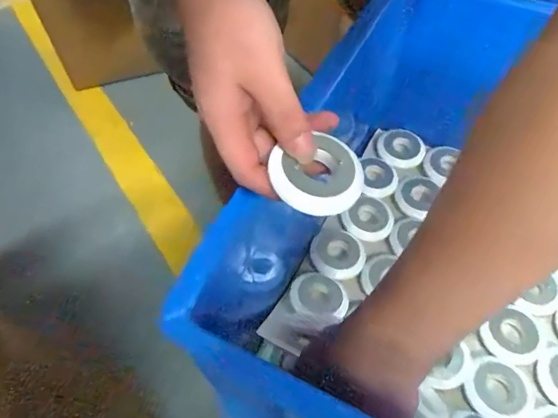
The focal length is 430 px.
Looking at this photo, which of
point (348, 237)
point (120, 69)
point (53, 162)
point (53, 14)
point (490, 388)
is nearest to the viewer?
point (490, 388)

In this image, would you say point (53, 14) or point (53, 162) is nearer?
point (53, 14)

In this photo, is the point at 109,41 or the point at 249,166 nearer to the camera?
the point at 249,166

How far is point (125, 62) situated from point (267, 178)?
105.9 centimetres

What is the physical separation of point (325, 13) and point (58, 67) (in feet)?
3.56

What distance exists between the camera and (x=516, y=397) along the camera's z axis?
38.3cm

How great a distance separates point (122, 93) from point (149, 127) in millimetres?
114

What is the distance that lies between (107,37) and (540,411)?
46.24 inches

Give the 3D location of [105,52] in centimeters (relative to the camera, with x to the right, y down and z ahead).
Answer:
(-45.6, -41.1, 112.8)

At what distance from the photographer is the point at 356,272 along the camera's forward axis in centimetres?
44.9

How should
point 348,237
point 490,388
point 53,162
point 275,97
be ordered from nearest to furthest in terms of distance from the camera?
point 275,97, point 490,388, point 348,237, point 53,162

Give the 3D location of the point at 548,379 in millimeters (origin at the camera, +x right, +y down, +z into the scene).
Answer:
(242, 154, 393)

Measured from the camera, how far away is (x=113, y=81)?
1.17 m

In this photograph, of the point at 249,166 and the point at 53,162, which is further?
the point at 53,162

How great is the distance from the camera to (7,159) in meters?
1.71

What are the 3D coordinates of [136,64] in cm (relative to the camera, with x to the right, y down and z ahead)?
(-38.7, -39.2, 117.2)

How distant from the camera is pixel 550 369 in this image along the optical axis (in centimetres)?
39.8

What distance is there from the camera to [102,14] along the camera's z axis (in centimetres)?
108.9

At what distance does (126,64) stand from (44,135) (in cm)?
104.8

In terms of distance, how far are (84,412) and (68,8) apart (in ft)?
3.01

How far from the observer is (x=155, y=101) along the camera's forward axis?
115.3 cm

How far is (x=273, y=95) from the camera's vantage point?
0.24 m

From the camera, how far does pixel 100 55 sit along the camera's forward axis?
3.685 ft
